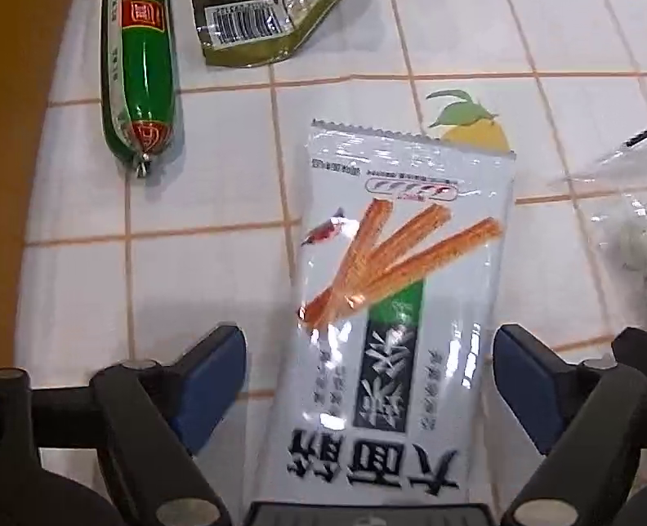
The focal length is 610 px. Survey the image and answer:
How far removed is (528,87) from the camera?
0.674 feet

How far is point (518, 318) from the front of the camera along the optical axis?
179 millimetres

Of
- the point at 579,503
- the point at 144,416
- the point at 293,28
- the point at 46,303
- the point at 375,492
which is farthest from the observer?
the point at 293,28

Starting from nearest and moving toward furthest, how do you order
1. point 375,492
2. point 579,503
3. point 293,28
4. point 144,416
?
1. point 579,503
2. point 144,416
3. point 375,492
4. point 293,28

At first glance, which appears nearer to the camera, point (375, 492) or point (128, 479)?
point (128, 479)

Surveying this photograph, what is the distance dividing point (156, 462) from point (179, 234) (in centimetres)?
11.1

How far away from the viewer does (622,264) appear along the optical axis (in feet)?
0.61

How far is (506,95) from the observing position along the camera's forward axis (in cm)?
20.3

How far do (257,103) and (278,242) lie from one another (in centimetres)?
4.9

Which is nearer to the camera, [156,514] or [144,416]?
[156,514]

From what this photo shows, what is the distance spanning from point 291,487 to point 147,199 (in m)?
0.10

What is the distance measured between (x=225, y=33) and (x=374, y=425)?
130mm

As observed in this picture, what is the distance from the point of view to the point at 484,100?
0.20 m

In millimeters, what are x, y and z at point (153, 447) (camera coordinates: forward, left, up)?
(79, 23, -26)

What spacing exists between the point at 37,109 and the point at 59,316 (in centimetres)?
6.7

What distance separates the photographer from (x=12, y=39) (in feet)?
0.50

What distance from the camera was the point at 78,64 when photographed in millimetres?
195

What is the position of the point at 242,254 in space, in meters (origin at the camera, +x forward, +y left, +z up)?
(0.179, 0.024, 0.002)

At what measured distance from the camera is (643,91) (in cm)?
21.0

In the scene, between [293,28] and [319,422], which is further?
[293,28]

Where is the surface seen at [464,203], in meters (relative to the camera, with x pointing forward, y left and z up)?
(0.173, -0.041, 0.017)

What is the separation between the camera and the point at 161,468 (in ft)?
0.24

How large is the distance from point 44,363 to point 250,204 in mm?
79
